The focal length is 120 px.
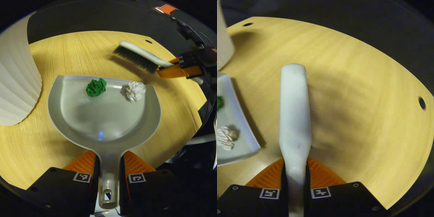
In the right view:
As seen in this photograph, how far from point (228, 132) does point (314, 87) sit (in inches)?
7.37

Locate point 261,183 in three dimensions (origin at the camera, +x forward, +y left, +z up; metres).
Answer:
(0.066, 0.046, -0.071)

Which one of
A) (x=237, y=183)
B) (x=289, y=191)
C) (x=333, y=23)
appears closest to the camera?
(x=289, y=191)

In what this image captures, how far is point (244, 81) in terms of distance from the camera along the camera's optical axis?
0.649 feet

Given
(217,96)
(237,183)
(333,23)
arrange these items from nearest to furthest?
1. (237,183)
2. (217,96)
3. (333,23)

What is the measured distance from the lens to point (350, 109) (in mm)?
223

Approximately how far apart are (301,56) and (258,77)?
12.1cm

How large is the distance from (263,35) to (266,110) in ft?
0.998

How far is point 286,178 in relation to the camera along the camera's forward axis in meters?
0.088

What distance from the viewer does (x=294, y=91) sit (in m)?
0.119

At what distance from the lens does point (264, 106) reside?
0.187 meters

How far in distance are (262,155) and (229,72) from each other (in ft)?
0.776

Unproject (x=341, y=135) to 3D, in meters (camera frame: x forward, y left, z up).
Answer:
(0.200, -0.030, -0.053)

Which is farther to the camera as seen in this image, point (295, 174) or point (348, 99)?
point (348, 99)

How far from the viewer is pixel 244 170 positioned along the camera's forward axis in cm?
13.4

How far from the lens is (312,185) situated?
0.074 meters

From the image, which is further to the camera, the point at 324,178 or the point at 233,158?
the point at 233,158

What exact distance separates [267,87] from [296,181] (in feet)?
0.631

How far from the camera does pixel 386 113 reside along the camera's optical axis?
0.792 feet

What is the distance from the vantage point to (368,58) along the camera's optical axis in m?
0.305

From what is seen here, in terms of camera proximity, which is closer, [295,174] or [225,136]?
[295,174]

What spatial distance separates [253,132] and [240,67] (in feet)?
0.610

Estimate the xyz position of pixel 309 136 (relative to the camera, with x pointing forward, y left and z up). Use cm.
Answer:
(10.8, 1.5, -3.0)
